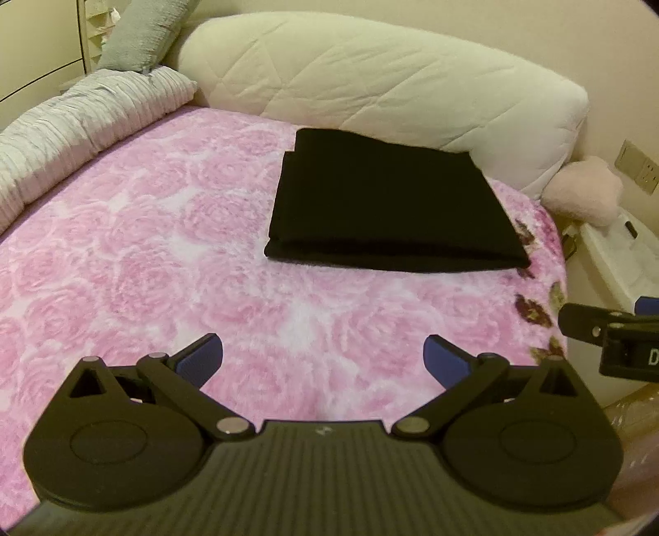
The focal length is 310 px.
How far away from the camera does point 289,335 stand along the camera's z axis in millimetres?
313

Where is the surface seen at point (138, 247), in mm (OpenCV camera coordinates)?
(-277, -27, 385)

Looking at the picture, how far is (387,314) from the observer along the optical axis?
13.03 inches

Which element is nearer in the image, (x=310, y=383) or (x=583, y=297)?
(x=310, y=383)

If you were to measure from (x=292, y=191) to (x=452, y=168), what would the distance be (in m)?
0.28

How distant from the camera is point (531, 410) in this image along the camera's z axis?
5.8 centimetres

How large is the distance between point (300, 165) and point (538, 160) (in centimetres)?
47.8

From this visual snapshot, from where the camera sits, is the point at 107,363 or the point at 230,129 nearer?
the point at 107,363

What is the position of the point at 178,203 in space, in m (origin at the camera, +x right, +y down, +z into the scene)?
(-0.247, -0.103, 0.454)

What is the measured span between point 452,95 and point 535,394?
23.17 inches

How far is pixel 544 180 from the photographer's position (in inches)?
20.18

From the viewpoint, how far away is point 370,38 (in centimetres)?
51.2

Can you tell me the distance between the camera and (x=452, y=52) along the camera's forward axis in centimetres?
46.9

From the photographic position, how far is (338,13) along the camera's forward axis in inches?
24.84

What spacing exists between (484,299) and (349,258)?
175mm

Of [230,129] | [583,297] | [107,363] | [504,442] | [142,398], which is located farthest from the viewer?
[230,129]

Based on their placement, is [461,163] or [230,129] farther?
[230,129]

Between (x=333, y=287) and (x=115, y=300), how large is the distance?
0.28 meters

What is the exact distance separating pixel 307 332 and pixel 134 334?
0.664 feet

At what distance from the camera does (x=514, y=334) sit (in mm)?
307

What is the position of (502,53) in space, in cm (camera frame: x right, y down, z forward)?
(36.8, -45.1, 45.6)

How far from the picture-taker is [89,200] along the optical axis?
1.503 ft

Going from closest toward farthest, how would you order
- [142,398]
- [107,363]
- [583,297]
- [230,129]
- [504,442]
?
[504,442]
[142,398]
[107,363]
[583,297]
[230,129]
